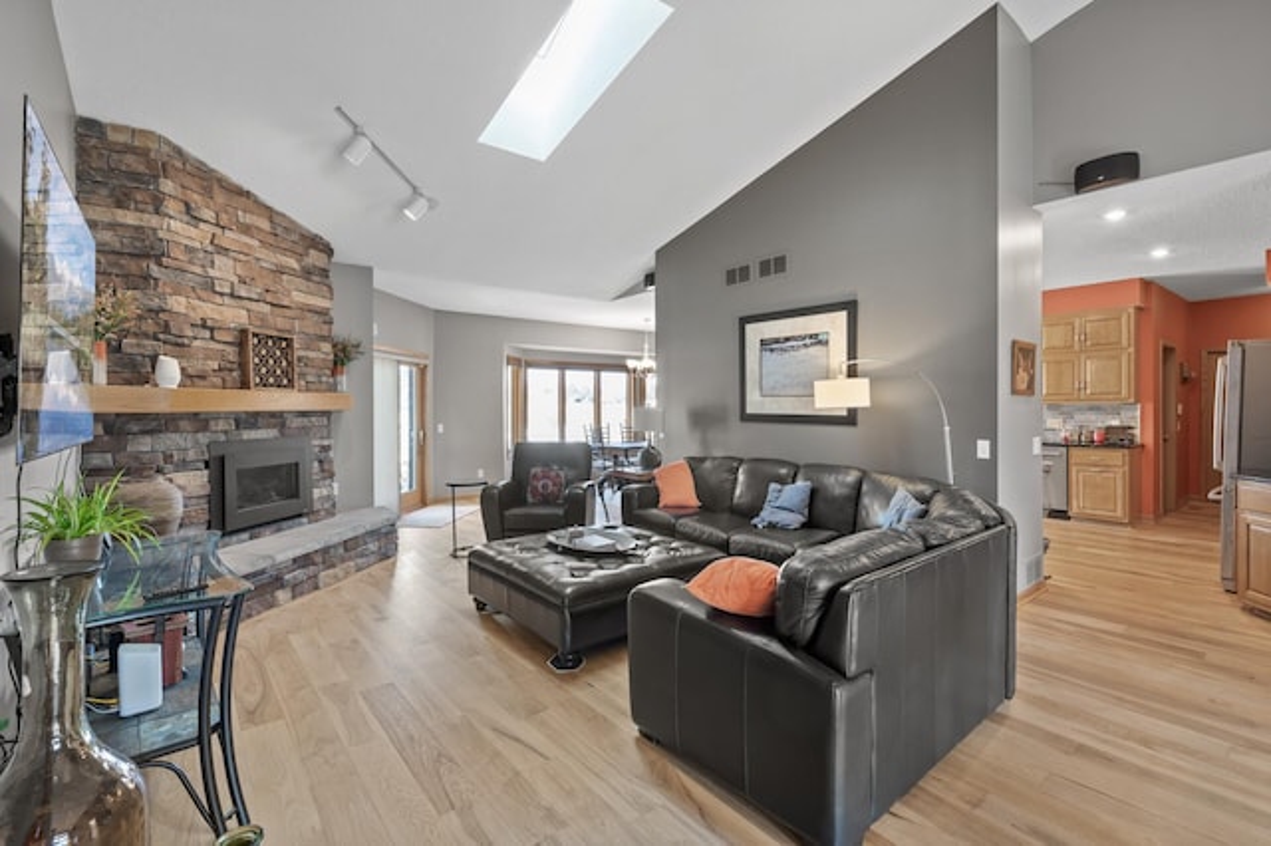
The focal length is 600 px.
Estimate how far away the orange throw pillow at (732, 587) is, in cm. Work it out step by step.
Endpoints: (687, 582), (774, 600)
Actual span ≈ 31.6 cm
Span in the image = √((774 - 687)² + (600 - 582)²) = 89 px
Distance from the camera = focal length × actual span / span in the image = 600 × 31.6 / 89 = 213.0 cm
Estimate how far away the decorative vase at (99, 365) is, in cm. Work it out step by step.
Endpoints: (100, 340), (99, 384)
Actual span ≈ 24.3 cm
Span in the image = √((100 - 99)² + (384 - 340)²) = 44 px
Distance from the camera = focal length × actual span / span in the image = 600 × 24.3 / 44 = 331.4 cm
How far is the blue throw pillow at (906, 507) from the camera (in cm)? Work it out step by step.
Endpoints: (911, 492), (881, 527)
Actual span ≈ 27.5 cm
Span in the image = √((911 - 881)² + (527 - 492)²) = 46 px
Distance from the camera = focal length × actual span / span in the image = 600 × 27.5 / 46 = 358.7 cm
